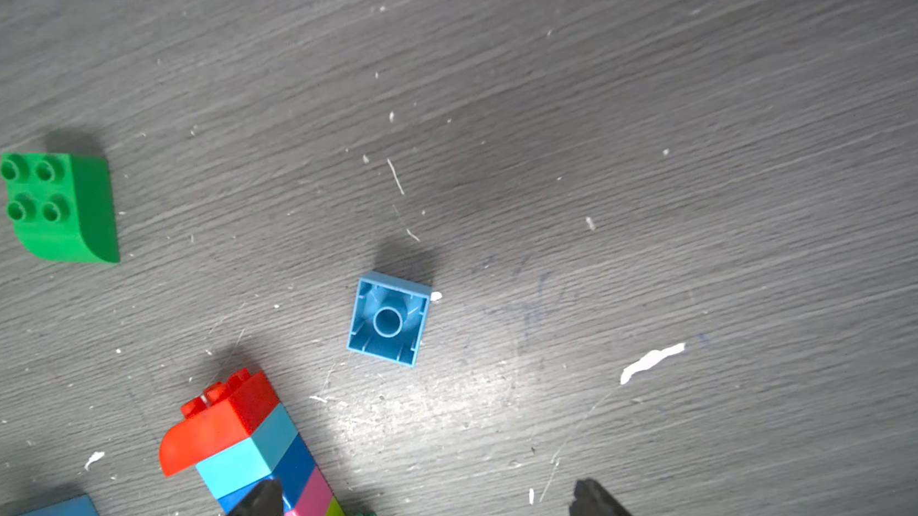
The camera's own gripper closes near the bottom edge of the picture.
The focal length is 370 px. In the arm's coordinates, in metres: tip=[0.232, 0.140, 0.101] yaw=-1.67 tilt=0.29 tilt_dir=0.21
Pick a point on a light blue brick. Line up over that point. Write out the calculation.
Light blue brick: pixel (388, 319)
Spot straight below the gripper: (454, 356)
Gap right in the image ≈ -0.029 m
Gap up in the image ≈ 0.022 m
Image right, in the arm's axes = (cos(yaw), sin(yaw)) = (cos(-1.67), sin(-1.67)) = (-0.099, -0.995)
Image up, in the arm's axes = (-sin(yaw), cos(yaw)) = (0.995, -0.099)
Move = gap right · image right + gap up · image up = -0.029 · (-0.099, -0.995) + 0.022 · (0.995, -0.099) = (0.025, 0.027) m
Goal = tip + move = (0.232, 0.140) + (0.025, 0.027) = (0.257, 0.167) m
Length of the move = √(0.025² + 0.027²) = 0.037 m
Lined up to begin with (within 0.02 m)? 0.037 ≥ 0.02, so no
